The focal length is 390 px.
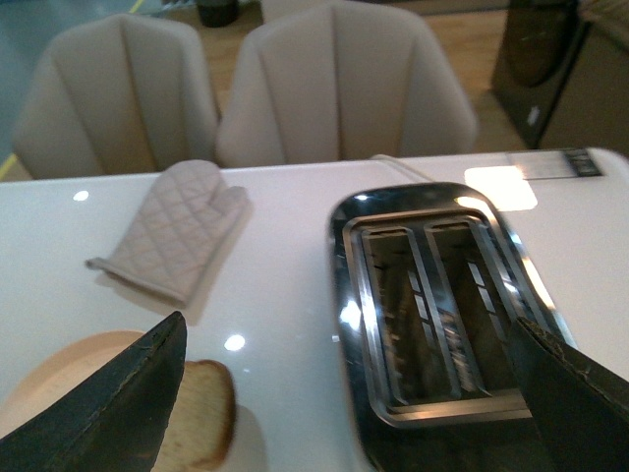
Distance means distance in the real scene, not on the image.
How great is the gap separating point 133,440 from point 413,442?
0.19 metres

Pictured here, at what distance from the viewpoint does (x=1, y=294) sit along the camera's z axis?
546mm

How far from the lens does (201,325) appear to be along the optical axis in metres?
0.49

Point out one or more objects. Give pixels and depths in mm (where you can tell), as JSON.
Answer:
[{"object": "bread", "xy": [201, 426], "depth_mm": 353}, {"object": "white cord", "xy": [406, 167]}]

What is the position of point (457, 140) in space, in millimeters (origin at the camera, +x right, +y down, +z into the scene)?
(268, -188, 731)

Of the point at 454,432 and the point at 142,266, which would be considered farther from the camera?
the point at 142,266

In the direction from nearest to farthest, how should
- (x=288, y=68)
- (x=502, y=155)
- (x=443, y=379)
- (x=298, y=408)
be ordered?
1. (x=443, y=379)
2. (x=298, y=408)
3. (x=502, y=155)
4. (x=288, y=68)

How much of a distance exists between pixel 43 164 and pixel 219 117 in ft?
1.33

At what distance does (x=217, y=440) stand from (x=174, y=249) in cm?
27.8

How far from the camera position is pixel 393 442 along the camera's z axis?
0.22 meters

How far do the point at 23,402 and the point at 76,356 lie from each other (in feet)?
0.21

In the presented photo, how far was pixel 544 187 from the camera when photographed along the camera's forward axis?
612 mm

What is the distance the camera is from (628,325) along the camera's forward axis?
0.46 metres

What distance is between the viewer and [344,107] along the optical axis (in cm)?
79.8

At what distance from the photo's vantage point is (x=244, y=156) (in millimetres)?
734

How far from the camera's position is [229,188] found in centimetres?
63.0

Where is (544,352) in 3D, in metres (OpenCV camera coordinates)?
(0.050, 0.024, 0.085)

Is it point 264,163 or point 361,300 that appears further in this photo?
point 264,163
